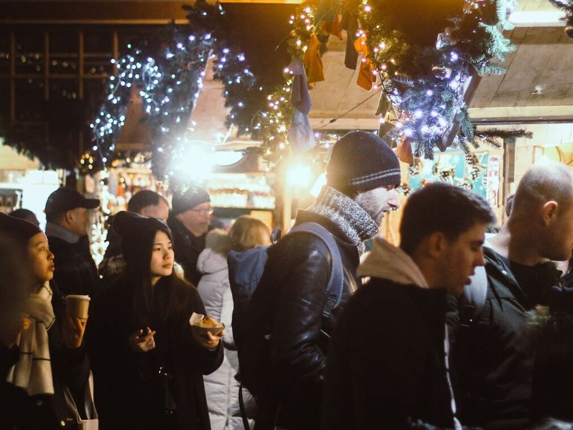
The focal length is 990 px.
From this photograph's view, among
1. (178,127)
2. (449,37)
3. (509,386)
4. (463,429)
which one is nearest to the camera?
(463,429)

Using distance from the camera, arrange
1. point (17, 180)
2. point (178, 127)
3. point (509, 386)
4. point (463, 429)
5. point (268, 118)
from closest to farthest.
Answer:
point (463, 429) < point (509, 386) < point (268, 118) < point (178, 127) < point (17, 180)

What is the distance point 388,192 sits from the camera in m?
4.81

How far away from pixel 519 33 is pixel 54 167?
31.2ft

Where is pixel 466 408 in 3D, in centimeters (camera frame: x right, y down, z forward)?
(74, 80, 408)

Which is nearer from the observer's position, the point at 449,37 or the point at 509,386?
the point at 509,386

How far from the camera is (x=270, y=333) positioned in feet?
14.5

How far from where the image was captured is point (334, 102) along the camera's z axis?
7.51 meters

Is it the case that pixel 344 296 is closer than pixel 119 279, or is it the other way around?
pixel 344 296

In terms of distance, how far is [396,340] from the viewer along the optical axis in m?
2.99

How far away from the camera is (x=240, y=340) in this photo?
4.62 metres

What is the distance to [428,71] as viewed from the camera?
5234mm

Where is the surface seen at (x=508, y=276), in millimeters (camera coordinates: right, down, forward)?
(969, 267, 4311)

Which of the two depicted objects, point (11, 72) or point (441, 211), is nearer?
point (441, 211)

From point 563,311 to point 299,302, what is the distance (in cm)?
109

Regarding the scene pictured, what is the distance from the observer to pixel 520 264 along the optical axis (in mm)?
4581

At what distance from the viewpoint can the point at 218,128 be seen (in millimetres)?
9612

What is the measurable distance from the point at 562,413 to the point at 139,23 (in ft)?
43.2

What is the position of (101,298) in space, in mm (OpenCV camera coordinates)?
(-1087, 493, 5879)

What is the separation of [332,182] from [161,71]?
5.77m

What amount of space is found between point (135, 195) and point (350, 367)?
246 inches

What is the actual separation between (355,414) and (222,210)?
11.3 metres

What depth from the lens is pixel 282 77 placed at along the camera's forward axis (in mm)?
7784
